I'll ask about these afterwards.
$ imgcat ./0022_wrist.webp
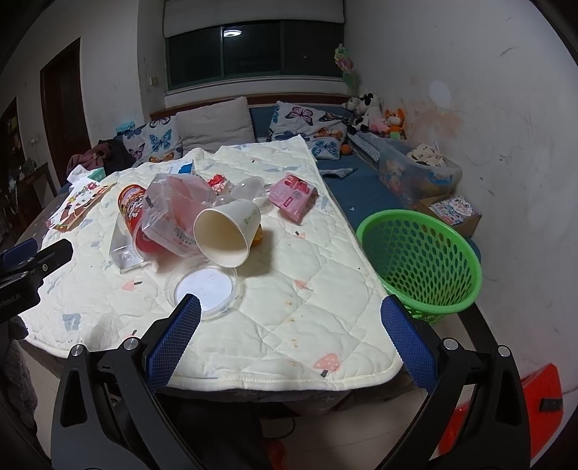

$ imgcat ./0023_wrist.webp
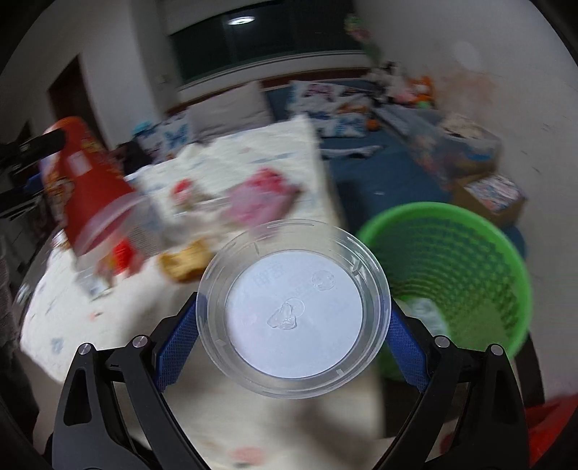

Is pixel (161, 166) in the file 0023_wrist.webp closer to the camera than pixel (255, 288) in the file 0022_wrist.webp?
No
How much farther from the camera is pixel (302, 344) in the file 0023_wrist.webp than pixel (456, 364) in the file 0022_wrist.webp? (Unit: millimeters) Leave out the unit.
42
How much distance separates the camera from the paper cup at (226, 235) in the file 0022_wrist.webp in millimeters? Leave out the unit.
269
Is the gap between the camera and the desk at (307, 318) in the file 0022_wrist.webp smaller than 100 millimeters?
No
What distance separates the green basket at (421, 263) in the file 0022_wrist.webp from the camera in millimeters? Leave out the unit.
490
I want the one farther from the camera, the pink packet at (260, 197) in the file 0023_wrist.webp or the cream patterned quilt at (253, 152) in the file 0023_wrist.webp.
cream patterned quilt
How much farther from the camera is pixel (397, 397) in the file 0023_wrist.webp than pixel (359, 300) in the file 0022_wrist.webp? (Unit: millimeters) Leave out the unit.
44
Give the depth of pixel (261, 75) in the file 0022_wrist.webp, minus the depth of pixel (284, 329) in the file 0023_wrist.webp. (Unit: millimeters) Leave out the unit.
1948
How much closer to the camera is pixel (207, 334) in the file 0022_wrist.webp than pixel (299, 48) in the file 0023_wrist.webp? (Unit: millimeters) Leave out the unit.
1551
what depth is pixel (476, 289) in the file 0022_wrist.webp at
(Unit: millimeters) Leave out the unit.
276
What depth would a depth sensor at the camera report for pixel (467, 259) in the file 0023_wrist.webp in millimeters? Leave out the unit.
299
